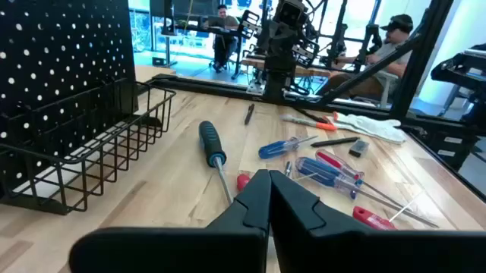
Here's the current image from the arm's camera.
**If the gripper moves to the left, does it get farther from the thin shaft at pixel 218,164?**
No.

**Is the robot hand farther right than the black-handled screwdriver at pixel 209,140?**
Yes.

